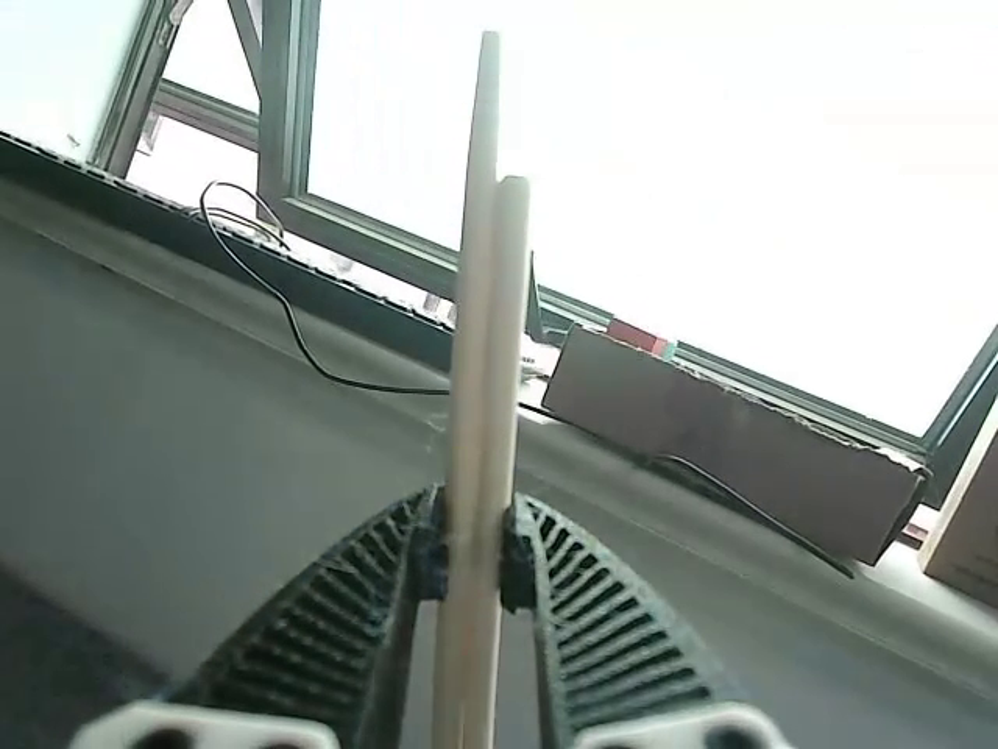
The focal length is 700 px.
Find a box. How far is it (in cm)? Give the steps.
Pixel: (839, 492)
Edges: (556, 373), (904, 523)
Apparent span = sqrt((904 - 556)^2 + (523 - 373)^2) = 379 px
Physical span: about 18.1 cm
Distance from the camera = focal length * physical span / apparent span = 700 * 18.1 / 379 = 33.4 cm
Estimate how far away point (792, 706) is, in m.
0.37
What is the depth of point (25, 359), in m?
0.52
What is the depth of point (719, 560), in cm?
35.9
